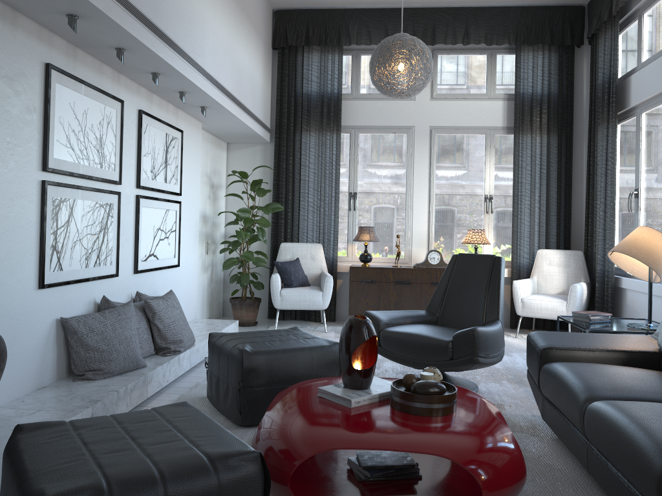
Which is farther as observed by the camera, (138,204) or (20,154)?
(138,204)

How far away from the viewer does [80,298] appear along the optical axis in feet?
10.2

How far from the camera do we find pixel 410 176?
19.9 ft

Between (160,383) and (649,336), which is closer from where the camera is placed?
(649,336)

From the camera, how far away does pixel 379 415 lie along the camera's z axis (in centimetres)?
200

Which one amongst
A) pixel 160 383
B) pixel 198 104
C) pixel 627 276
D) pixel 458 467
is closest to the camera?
pixel 458 467

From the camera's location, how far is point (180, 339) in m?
3.63

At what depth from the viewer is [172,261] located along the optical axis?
14.5 ft

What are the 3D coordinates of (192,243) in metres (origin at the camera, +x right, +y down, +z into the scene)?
(-1.19, 0.16, 4.92)

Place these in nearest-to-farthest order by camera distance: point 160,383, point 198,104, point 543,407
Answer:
point 543,407 → point 160,383 → point 198,104

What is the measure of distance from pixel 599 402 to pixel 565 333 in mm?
970

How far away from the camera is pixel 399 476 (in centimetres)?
217

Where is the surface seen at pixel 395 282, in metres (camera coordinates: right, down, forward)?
(0.67, 0.60, 5.94)

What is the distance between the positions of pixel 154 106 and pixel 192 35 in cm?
65

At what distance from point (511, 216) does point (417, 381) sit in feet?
13.8

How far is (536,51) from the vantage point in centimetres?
582

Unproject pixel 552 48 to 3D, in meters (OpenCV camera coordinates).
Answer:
(2.25, -1.80, 5.83)

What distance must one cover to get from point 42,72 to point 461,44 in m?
4.45

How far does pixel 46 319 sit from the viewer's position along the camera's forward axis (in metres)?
2.81

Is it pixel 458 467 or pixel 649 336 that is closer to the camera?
pixel 458 467

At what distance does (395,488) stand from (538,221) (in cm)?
431

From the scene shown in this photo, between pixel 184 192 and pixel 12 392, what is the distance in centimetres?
237

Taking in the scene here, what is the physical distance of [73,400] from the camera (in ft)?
8.48
